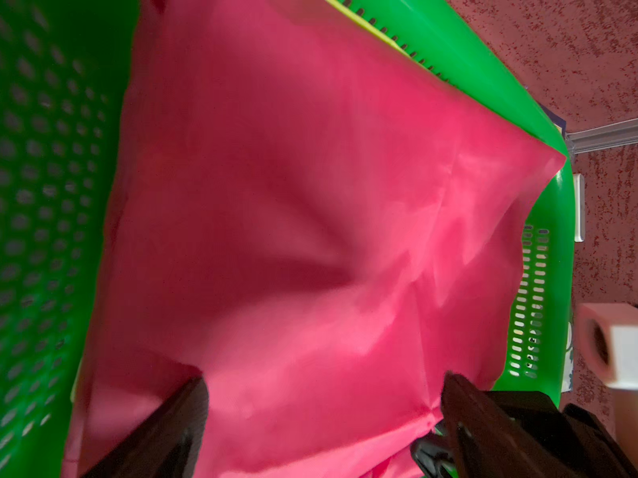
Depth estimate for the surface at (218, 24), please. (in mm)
80 mm
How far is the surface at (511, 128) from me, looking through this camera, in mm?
154 mm
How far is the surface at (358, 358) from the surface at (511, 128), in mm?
151 mm
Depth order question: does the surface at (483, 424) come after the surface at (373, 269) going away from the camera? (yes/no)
no
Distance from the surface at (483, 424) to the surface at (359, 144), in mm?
95 mm
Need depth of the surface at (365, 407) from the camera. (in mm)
131 mm
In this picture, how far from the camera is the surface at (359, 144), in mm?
108 mm
